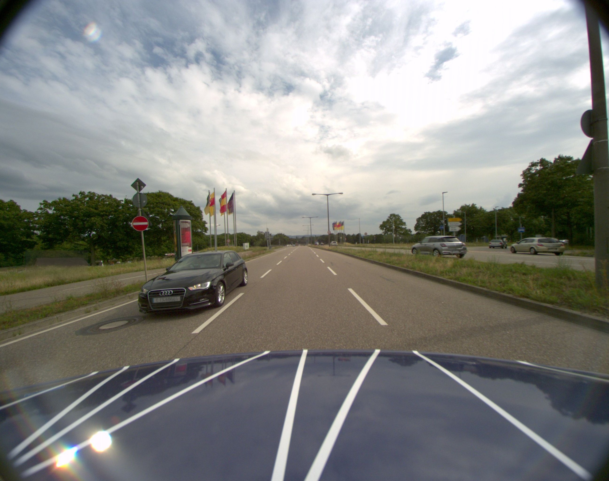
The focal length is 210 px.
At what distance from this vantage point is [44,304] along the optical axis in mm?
7169

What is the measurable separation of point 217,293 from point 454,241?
13.0m

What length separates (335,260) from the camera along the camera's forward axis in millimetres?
18941

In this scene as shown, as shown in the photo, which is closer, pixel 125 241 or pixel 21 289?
pixel 21 289

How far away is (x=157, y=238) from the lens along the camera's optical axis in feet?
138

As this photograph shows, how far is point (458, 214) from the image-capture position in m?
66.0

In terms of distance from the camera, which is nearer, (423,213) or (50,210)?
(50,210)

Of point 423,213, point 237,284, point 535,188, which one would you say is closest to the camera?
point 237,284

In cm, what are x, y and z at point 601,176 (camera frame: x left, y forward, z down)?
(-597, 433, -134)

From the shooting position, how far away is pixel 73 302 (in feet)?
22.1

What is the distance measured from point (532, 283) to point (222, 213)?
7843 cm

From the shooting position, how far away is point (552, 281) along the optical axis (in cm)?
589

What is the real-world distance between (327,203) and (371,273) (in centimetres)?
2916

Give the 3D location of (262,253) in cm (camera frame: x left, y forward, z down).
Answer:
(630, 3089, 152)

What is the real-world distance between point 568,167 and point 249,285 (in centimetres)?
3894

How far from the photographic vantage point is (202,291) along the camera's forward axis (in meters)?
5.03

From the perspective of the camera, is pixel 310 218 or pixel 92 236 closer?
pixel 92 236

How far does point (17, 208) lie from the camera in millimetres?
30699

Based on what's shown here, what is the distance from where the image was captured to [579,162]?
25.0m

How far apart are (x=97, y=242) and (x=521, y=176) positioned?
65.9 m

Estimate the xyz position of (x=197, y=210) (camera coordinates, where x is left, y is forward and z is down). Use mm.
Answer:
(21733, 43019, -6555)

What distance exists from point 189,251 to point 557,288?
22600 millimetres

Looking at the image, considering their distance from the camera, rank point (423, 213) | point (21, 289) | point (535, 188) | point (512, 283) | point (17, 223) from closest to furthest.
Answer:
point (512, 283) → point (21, 289) → point (535, 188) → point (17, 223) → point (423, 213)
